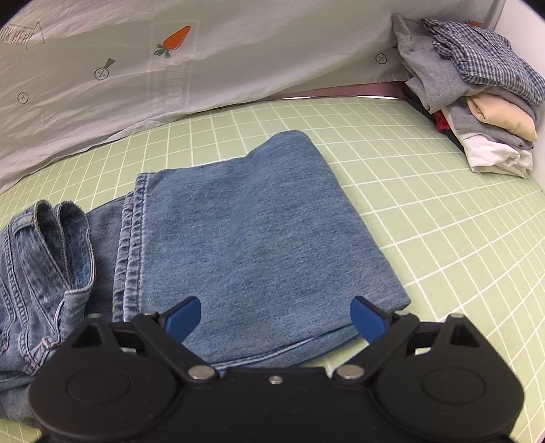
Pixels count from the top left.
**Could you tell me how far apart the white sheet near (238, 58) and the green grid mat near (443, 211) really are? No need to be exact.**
approx. 16 in

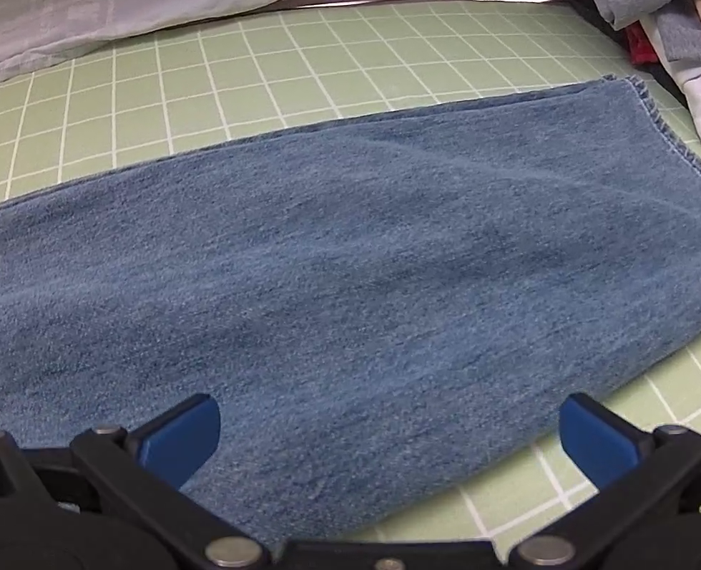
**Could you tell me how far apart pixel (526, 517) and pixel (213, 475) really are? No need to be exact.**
approx. 5 in

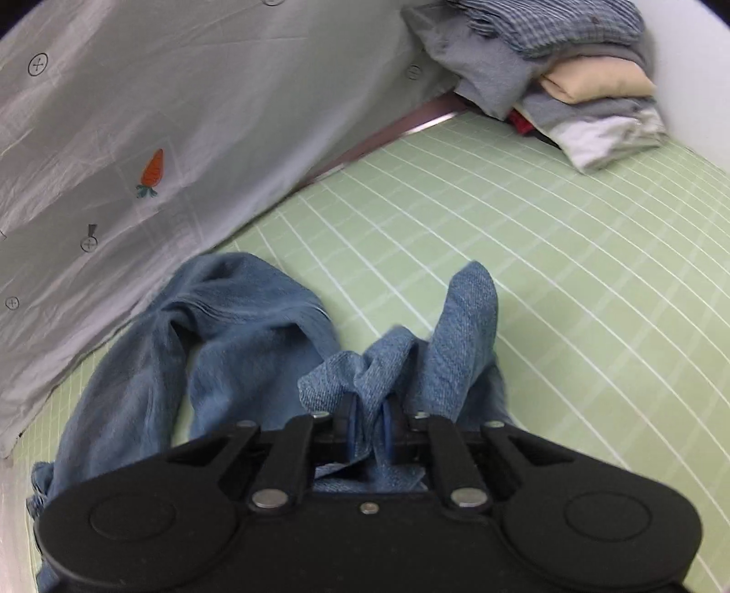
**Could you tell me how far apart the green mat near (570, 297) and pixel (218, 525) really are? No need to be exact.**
approx. 12 in

